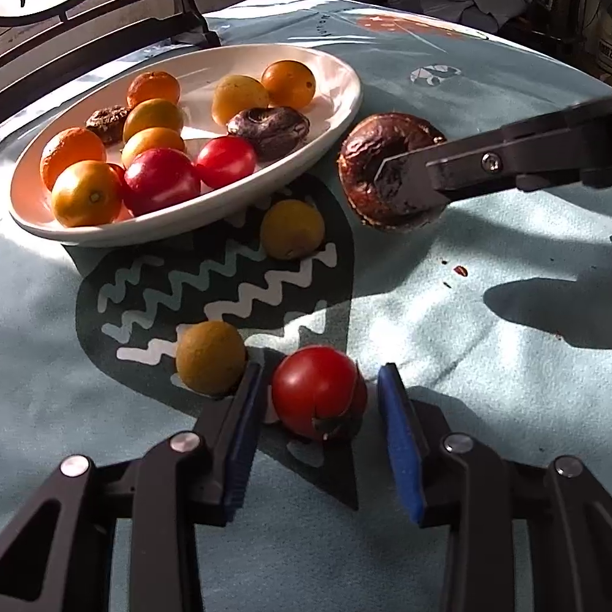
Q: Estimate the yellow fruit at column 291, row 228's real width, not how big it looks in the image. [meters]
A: 0.029m
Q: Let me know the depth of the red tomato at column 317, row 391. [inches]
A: 4.1in
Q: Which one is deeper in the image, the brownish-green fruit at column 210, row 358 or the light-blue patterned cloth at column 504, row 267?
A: the light-blue patterned cloth
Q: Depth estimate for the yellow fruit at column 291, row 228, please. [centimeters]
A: 16.1cm
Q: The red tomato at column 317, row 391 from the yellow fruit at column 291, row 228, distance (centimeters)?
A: 7.9cm
